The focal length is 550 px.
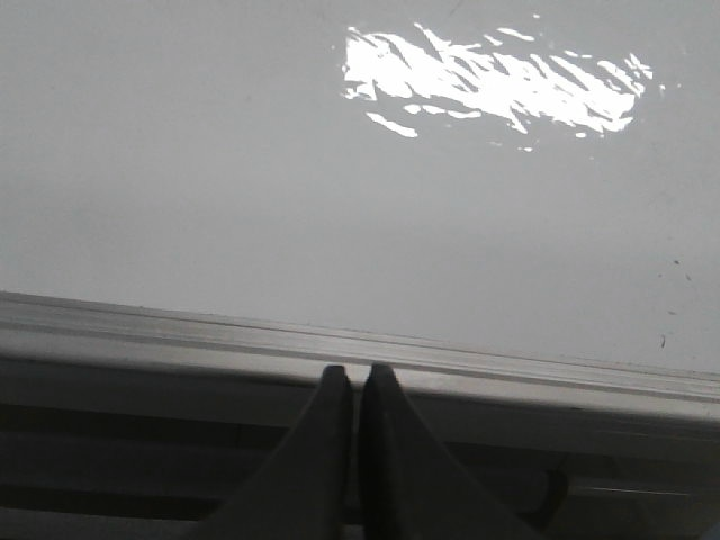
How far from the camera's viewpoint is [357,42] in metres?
0.21

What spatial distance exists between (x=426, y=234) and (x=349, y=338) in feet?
0.16

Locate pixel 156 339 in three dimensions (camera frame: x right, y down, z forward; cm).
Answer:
(-6.3, 2.8, 17.2)

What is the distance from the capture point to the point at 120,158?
18.8cm

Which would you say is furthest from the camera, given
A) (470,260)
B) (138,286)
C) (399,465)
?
(470,260)

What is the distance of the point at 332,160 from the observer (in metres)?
0.20

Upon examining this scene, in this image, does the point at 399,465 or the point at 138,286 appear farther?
the point at 138,286

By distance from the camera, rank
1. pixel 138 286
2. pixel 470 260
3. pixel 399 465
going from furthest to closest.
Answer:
pixel 470 260 > pixel 138 286 > pixel 399 465

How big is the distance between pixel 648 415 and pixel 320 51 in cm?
18.1

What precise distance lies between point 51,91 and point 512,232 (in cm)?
16.9

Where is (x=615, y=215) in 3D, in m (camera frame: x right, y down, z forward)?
(0.100, -0.013, 0.220)

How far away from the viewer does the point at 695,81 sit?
0.769 ft

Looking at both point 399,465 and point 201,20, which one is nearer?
point 399,465

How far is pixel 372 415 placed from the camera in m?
0.10

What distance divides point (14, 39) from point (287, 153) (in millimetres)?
97

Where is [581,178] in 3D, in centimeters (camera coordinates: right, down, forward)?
(8.6, -2.7, 21.9)

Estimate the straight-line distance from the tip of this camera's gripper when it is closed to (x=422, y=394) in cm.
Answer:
8.0

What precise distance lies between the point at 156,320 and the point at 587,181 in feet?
0.55

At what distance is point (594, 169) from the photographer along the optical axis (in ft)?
0.72

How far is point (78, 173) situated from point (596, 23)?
0.21m

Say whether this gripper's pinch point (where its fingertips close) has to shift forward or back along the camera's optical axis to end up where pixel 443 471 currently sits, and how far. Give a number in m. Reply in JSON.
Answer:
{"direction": "back", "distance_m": 0.040}

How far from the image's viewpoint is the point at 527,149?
0.22m

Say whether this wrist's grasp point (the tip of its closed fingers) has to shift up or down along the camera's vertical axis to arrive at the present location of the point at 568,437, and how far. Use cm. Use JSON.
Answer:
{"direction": "down", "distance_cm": 3.9}

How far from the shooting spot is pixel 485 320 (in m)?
0.20

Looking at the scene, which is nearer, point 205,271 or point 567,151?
point 205,271

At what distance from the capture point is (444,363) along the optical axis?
0.639 ft

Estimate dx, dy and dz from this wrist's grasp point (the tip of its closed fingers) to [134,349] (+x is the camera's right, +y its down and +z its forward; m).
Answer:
(-0.067, -0.003, 0.050)
